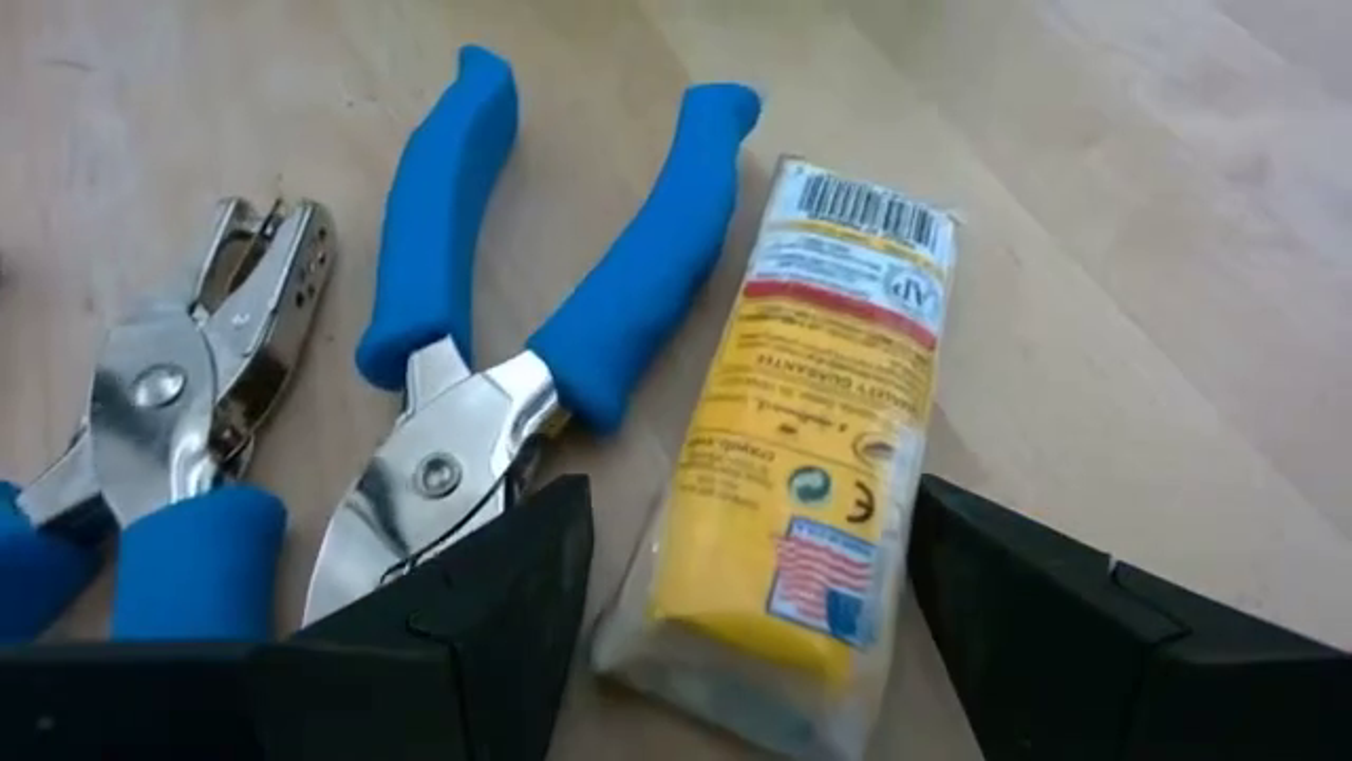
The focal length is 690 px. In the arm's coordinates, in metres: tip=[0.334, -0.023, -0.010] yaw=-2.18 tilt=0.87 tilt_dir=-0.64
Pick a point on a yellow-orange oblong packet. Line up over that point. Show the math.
Yellow-orange oblong packet: pixel (797, 476)
Where the gripper would land: (746, 502)
Offset right in the image ≈ 0.002 m
Offset up in the image ≈ -0.007 m (measured parallel to the ground, though from here the point appears above the landing spot)
Image right, in the arm's axes = (cos(yaw), sin(yaw)) = (cos(-2.18), sin(-2.18)) = (-0.572, -0.820)
Image up, in the arm's axes = (-sin(yaw), cos(yaw)) = (0.820, -0.572)
Move = offset right × image right + offset up × image up = 0.002 × (-0.572, -0.820) + (-0.007) × (0.820, -0.572) = (-0.007, 0.002) m
New position = tip + move = (0.334, -0.023) + (-0.007, 0.002) = (0.327, -0.021) m
Length of the move = √((-0.007)² + 0.002²) = 0.007 m
Already lined up (within 0.02 m)? 0.007 < 0.02, so yes
